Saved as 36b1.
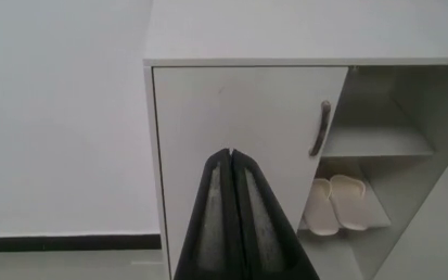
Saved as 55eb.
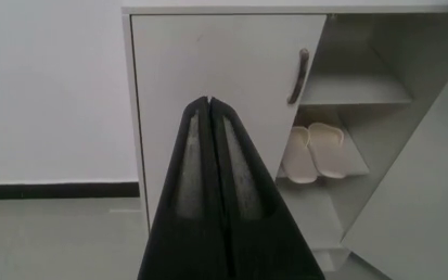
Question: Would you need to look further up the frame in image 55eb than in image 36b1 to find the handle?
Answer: yes

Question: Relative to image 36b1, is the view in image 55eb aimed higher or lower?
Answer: lower

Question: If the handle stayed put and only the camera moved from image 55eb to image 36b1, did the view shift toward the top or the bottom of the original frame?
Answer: the top

